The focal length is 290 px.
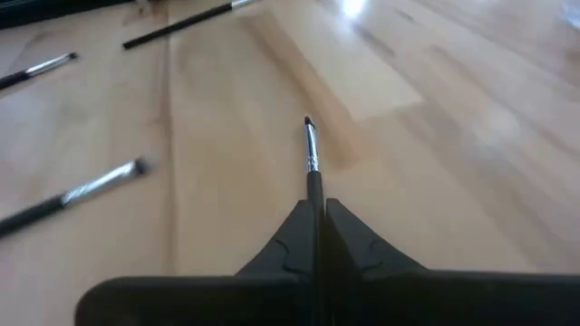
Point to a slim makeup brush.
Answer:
[312, 161]

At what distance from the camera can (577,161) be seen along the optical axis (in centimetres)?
7.9
